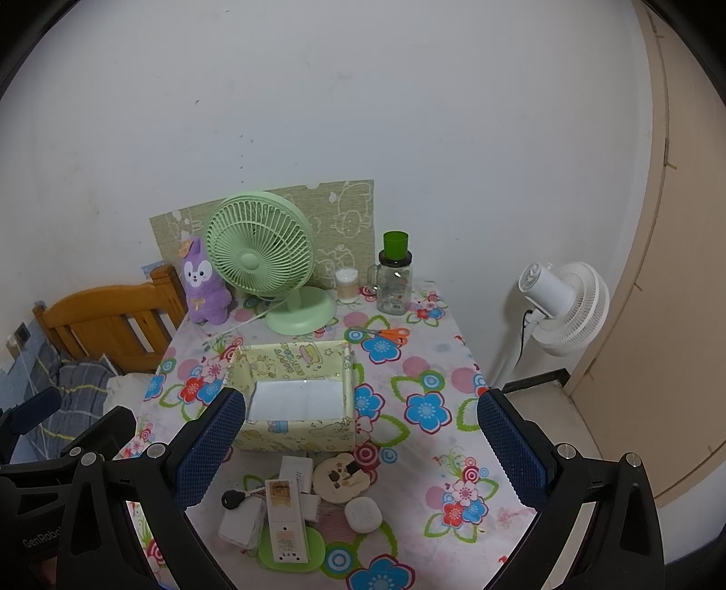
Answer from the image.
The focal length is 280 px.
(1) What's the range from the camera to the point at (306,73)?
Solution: 426 mm
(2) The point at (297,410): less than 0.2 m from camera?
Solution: No
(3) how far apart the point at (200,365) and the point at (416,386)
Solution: 466 mm
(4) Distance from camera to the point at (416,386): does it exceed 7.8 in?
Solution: Yes
